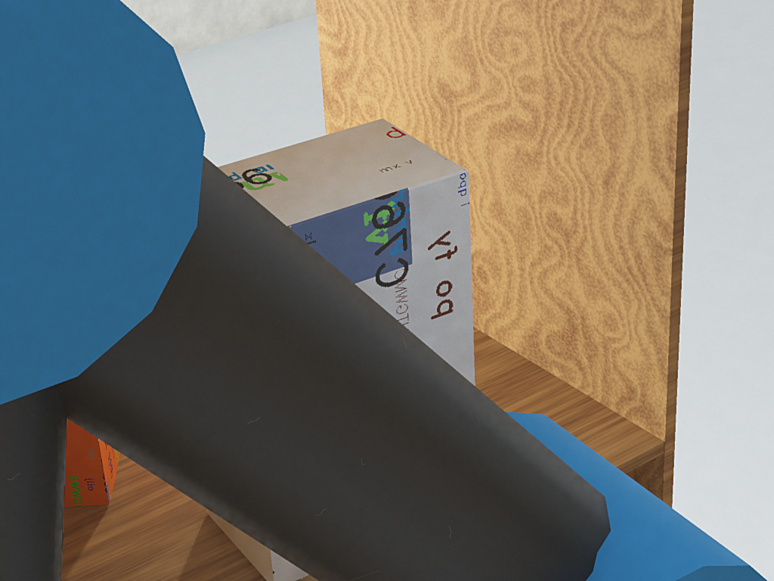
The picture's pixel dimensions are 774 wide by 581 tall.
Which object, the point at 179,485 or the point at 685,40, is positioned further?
the point at 685,40

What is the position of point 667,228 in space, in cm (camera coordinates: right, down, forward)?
(11.2, -2.5, 66.2)

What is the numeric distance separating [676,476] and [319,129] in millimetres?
1600

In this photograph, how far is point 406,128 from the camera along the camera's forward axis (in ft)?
2.593

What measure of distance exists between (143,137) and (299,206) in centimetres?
28.1

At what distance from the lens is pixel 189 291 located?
1.105 ft

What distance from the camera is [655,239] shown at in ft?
2.197

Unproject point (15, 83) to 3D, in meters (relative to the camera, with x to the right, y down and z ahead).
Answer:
(-0.064, -0.036, 0.285)

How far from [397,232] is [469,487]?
0.684ft

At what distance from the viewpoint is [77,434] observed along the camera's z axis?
26.45 inches

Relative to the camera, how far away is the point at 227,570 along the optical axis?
0.650m

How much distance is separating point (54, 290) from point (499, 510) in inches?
5.81

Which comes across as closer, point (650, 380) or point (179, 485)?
point (179, 485)

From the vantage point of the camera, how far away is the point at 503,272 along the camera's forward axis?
0.765 metres

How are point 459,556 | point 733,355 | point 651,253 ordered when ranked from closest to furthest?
point 459,556
point 651,253
point 733,355

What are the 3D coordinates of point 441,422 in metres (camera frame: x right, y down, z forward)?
(0.013, 0.032, 0.394)

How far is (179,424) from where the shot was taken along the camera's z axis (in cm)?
35.2

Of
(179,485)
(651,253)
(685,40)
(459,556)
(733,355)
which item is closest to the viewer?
(179,485)

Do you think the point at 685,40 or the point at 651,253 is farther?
the point at 651,253

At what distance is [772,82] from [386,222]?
3.688 metres

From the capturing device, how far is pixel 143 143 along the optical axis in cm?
30.3

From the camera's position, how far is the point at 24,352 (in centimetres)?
30.7

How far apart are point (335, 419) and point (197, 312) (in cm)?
4.7
